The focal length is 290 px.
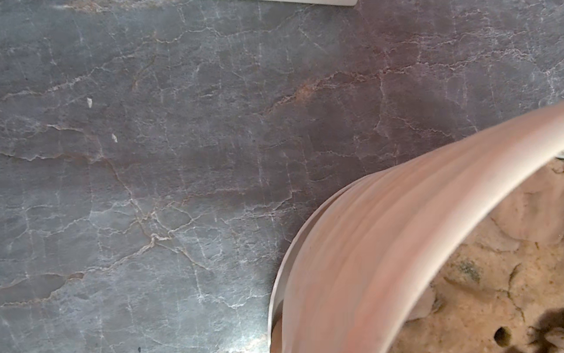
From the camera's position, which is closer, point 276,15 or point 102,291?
point 102,291

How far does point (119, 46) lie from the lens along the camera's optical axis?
23.2 cm

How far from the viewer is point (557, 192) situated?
0.117m

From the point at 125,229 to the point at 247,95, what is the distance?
12.8 cm

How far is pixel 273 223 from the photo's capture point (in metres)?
0.223

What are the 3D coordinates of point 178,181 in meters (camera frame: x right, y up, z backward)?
(-0.075, -0.005, -0.224)

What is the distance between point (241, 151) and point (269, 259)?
7.9 centimetres

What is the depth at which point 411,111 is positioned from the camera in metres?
0.235

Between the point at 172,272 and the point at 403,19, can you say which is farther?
the point at 403,19

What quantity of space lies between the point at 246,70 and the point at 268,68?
1.7 centimetres

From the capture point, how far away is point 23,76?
228 millimetres

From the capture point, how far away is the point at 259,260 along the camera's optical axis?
22.0cm

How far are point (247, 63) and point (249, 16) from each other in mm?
33

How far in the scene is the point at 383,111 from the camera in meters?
0.235

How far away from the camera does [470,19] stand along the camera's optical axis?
0.799 feet

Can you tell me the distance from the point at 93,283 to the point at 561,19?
422mm

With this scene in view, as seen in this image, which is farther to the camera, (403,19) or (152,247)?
(403,19)

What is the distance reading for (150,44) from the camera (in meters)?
0.233

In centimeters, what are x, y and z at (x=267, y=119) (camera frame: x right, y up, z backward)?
(-1.0, 3.9, -23.1)

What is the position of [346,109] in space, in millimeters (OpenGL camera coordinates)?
(51, 48, -234)

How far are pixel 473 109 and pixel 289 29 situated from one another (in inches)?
6.29
